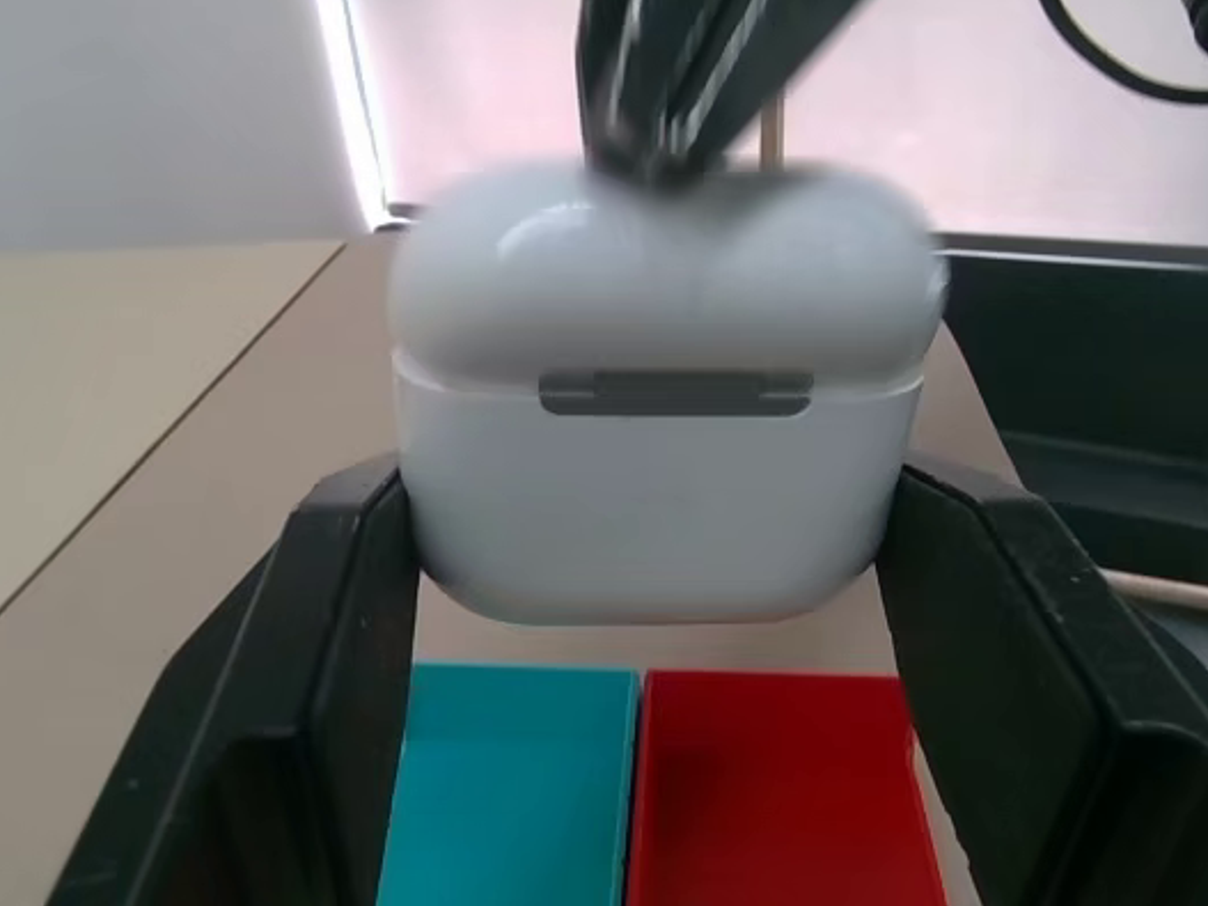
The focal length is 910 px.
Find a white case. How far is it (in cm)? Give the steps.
Location: (610, 347)
Edges: (397, 394), (918, 394)
Span in the image = 918 − 397 = 521 px
Actual span ≈ 4.7 cm
Distance = focal length × actual span / span in the image = 910 × 4.7 / 521 = 8.2 cm
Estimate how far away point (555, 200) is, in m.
0.074
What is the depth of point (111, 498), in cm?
41.3
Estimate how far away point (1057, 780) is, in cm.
6.3
